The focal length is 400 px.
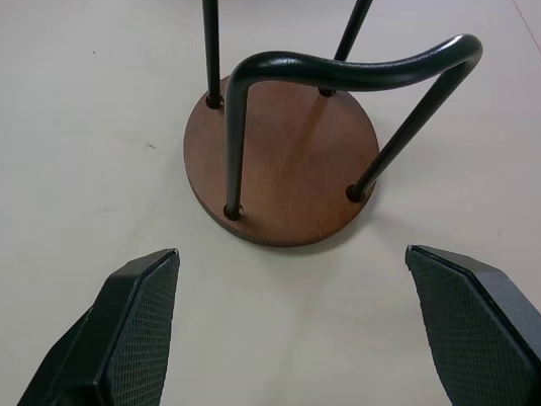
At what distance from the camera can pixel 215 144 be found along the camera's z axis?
8.13 inches

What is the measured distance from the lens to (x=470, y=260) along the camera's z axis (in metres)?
0.086

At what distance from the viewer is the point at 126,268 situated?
0.272 feet

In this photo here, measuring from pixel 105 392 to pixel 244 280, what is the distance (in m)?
0.132

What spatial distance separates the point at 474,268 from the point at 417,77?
0.152 ft

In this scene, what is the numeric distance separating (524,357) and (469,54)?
7.1cm

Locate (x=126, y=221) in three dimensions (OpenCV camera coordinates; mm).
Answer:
(-71, 9, 193)

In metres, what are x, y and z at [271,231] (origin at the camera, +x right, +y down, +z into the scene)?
(0.000, 0.014, 0.191)

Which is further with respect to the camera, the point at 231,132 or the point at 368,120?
the point at 368,120

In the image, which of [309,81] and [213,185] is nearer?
[309,81]

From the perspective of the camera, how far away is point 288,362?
0.564 ft

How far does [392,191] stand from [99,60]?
179mm

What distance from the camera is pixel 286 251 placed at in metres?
0.196

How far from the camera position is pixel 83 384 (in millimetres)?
55

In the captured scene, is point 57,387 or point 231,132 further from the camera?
point 231,132

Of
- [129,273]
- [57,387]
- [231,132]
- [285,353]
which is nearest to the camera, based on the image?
[57,387]

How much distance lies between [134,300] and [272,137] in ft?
0.498

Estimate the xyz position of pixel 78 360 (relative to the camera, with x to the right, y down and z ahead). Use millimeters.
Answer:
(-29, 24, 59)

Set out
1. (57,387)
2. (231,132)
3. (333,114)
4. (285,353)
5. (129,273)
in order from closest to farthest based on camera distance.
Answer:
(57,387) < (129,273) < (231,132) < (285,353) < (333,114)

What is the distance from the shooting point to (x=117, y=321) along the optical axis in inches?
2.56

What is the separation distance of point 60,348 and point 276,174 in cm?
15.1

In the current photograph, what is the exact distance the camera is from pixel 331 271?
19.6 cm

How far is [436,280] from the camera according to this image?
3.58 inches
